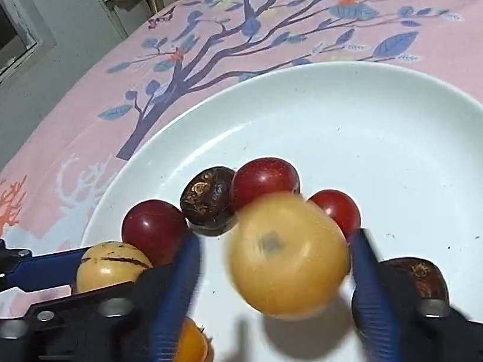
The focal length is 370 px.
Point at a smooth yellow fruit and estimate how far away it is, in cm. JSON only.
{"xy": [288, 256], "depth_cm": 10.3}
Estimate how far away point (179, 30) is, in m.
0.525
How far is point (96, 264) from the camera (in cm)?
15.1
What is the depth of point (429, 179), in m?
0.196
